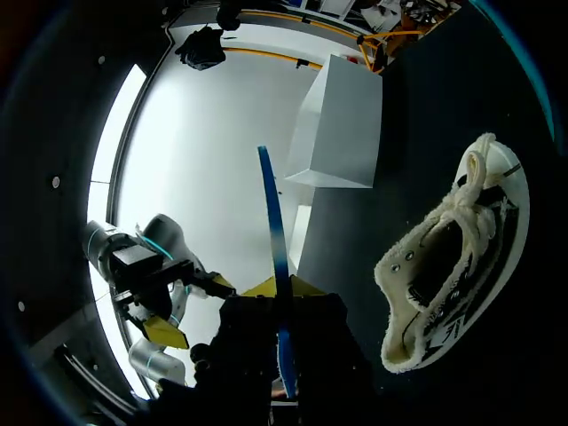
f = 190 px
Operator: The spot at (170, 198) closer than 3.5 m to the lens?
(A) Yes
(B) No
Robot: (A)
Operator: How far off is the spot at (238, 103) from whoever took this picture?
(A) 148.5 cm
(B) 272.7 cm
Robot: (A)
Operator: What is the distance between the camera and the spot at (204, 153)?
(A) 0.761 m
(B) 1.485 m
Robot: (B)
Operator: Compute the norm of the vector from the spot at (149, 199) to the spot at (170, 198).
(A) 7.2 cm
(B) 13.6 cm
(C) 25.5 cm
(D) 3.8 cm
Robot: (C)
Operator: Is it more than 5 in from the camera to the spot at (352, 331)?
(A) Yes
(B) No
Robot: (A)
